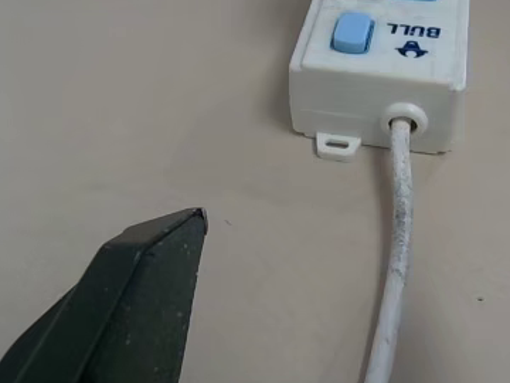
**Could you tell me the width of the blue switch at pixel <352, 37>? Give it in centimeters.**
1.2cm

